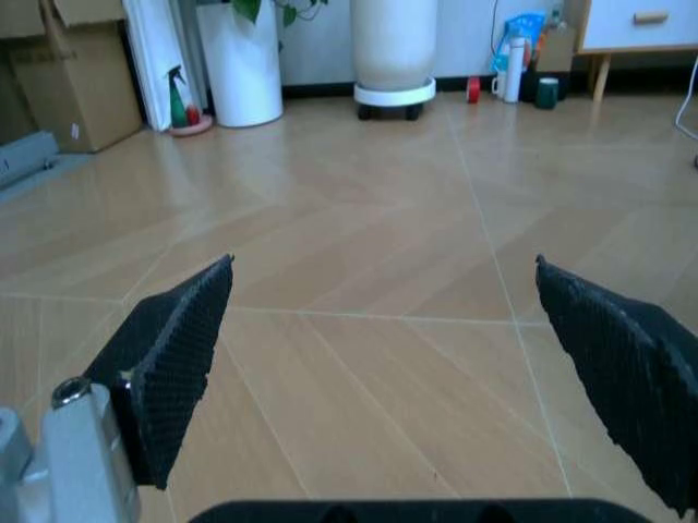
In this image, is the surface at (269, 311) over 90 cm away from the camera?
no
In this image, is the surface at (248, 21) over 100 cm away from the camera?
yes
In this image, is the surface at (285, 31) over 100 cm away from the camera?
yes
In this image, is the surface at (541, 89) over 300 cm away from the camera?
no
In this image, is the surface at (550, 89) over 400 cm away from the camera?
no
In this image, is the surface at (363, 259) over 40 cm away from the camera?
yes
